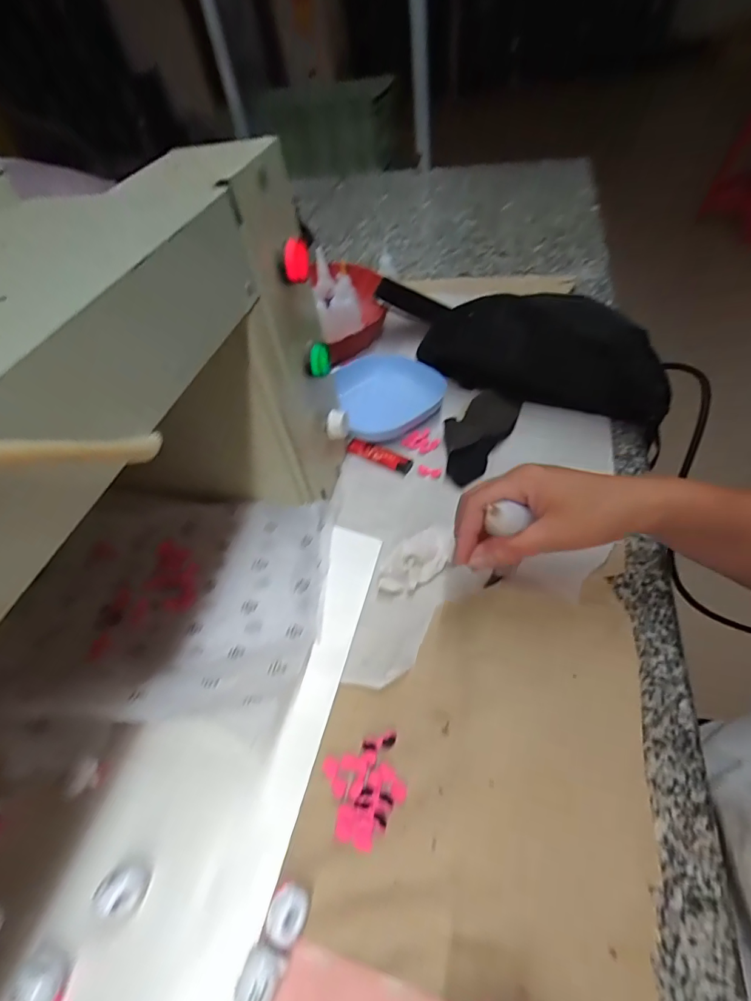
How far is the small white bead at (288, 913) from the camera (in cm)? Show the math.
Endpoints: (297, 884), (276, 949)
Real size ≈ 3.8 cm
Apparent size = sqrt((297 - 276)^2 + (949 - 884)^2) = 68 px
Focal length ≈ 460 px
Distance = focal length * real size / apparent size = 460 * 3.8 / 68 = 25.7 cm
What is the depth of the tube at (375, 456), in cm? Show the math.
Endpoints: (348, 442), (411, 469)
Real size ≈ 7.3 cm
Apparent size = sqrt((411 - 348)^2 + (469 - 442)^2) = 69 px
Distance = focal length * real size / apparent size = 460 * 7.3 / 69 = 48.7 cm
